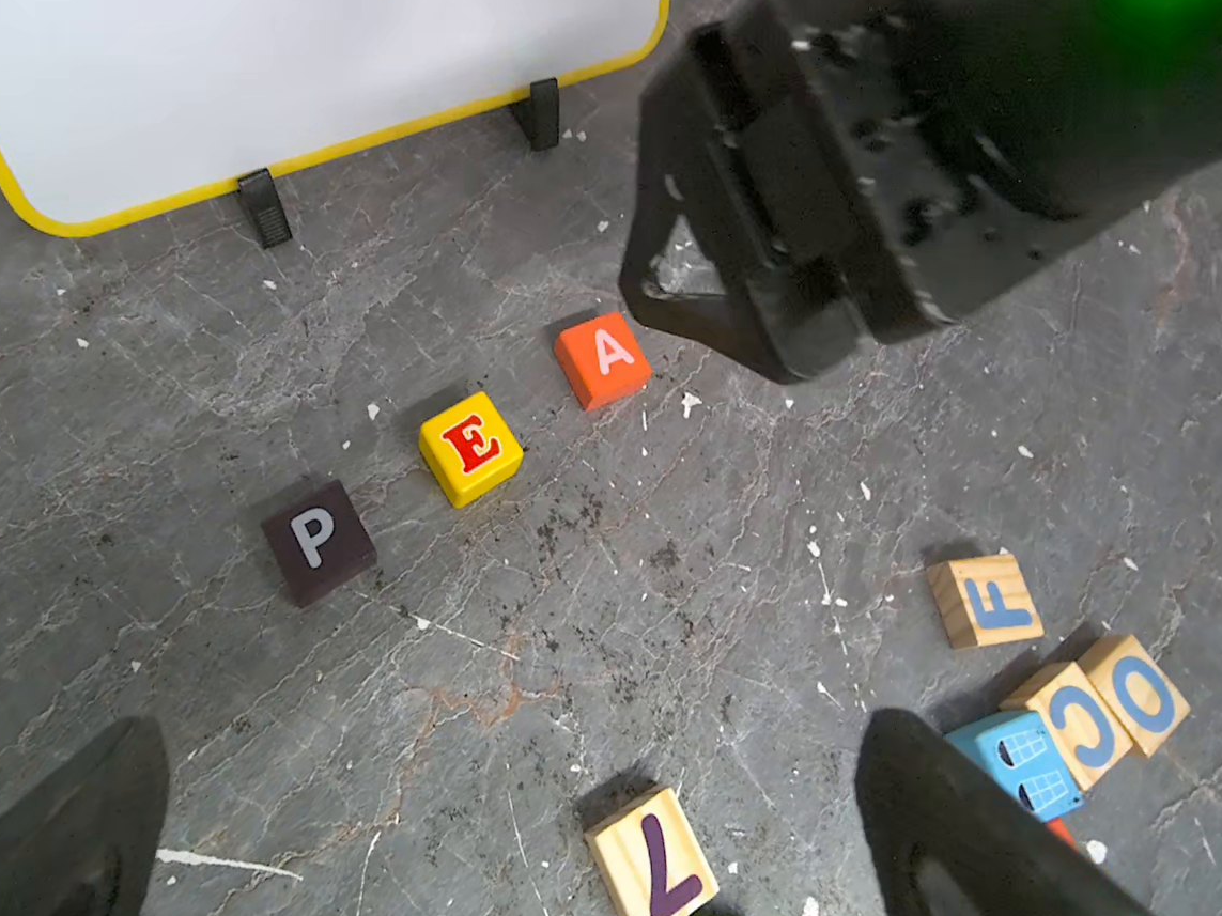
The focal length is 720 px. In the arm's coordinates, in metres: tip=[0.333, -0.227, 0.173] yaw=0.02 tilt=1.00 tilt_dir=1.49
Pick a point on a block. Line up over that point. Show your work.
Block: pixel (603, 357)
Where the gripper would land: (441, 785)
Offset right in the image ≈ 0.059 m
Offset up in the image ≈ 0.143 m
Image right, in the arm's axes = (cos(yaw), sin(yaw)) = (cos(0.02), sin(0.02)) = (1.000, 0.020)
Image up, in the arm's axes = (-sin(yaw), cos(yaw)) = (-0.020, 1.000)
Move = offset right × image right + offset up × image up = 0.059 × (1.000, 0.020) + 0.143 × (-0.020, 1.000) = (0.056, 0.144) m
New position = tip + move = (0.333, -0.227) + (0.056, 0.144) = (0.389, -0.083) m
Distance to move = √(0.056² + 0.144²) = 0.155 m
Lined up before the move (within 0.02 m)? 0.155 ≥ 0.02, so no
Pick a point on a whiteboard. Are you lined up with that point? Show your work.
Whiteboard: pixel (266, 56)
Where the gripper would land: (441, 785)
Offset right in the image ≈ -0.080 m
Offset up in the image ≈ 0.230 m
Image right, in the arm's axes = (cos(yaw), sin(yaw)) = (cos(0.02), sin(0.02)) = (1.000, 0.020)
Image up, in the arm's axes = (-sin(yaw), cos(yaw)) = (-0.020, 1.000)
Move = offset right × image right + offset up × image up = -0.080 × (1.000, 0.020) + 0.230 × (-0.020, 1.000) = (-0.085, 0.228) m
New position = tip + move = (0.333, -0.227) + (-0.085, 0.228) = (0.248, 0.001) m
Distance to move = √((-0.085)² + 0.228²) = 0.243 m
Lined up (within 0.02 m)? 0.243 ≥ 0.02, so no
